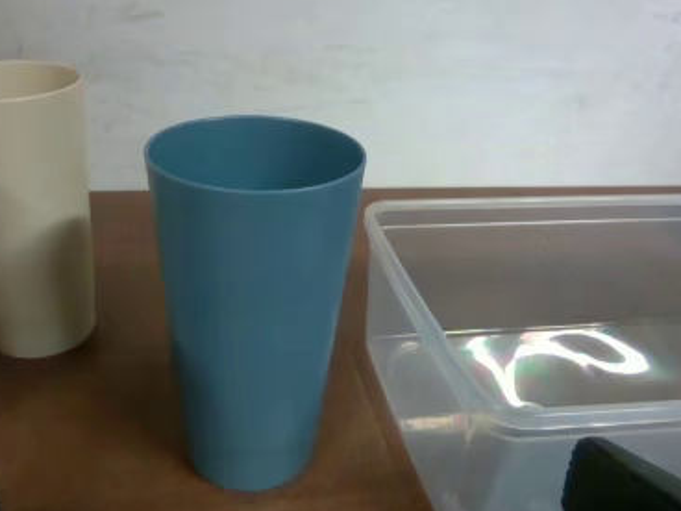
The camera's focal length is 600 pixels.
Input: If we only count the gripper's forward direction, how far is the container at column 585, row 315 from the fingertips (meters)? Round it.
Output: Close to 0.29 m.
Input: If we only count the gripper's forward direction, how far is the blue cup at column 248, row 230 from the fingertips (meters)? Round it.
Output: Close to 0.13 m.
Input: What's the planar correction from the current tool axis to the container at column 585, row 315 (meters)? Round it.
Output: Move the gripper 0.21 m right and 0.15 m down.
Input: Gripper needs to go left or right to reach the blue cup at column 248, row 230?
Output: left
